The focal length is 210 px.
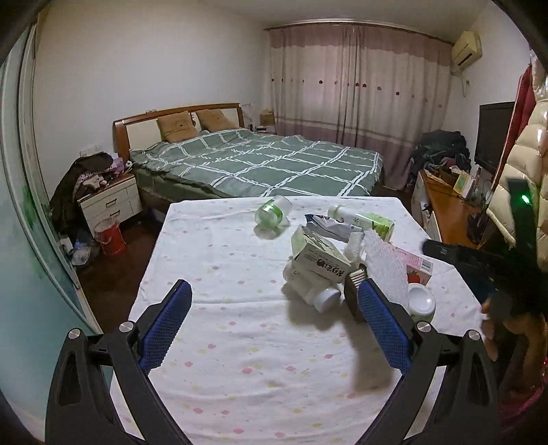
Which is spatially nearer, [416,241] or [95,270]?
[416,241]

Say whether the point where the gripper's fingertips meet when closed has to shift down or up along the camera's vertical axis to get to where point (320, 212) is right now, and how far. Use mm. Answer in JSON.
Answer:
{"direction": "up", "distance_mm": 65}

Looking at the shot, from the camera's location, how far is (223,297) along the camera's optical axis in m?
0.291

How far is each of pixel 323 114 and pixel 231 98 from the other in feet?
4.645

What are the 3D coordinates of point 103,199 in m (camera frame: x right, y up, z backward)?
(-1.393, 0.212, -1.329)

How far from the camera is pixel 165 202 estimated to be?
1.449 meters

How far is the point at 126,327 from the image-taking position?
0.204 feet

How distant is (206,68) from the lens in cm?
211.8

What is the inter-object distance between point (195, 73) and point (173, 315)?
2905mm

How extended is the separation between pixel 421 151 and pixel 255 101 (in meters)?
2.668

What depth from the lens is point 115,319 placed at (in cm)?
92.4

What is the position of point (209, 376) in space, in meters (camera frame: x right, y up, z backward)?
(-0.071, -0.172, -0.186)

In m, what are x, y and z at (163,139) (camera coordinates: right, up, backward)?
(-1.163, 0.922, -1.924)

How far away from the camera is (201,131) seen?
226.4 cm

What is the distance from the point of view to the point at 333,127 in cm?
283.8

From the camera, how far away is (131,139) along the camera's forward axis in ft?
5.427

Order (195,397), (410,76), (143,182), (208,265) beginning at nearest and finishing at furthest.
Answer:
1. (195,397)
2. (208,265)
3. (143,182)
4. (410,76)

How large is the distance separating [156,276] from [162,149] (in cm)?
186.6

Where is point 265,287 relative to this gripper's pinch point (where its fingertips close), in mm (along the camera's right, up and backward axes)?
(-9, -59, -180)

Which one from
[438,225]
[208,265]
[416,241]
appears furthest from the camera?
[438,225]

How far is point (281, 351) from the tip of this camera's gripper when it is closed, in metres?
0.149

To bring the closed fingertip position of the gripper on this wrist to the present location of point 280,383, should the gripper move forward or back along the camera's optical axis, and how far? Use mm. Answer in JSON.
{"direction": "forward", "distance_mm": 54}

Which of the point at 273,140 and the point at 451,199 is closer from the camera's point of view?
the point at 451,199

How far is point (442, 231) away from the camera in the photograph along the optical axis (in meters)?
0.777

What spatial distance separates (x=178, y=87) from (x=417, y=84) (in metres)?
3.120

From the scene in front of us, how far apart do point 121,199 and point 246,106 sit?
2381mm

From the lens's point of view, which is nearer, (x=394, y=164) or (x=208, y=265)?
(x=208, y=265)
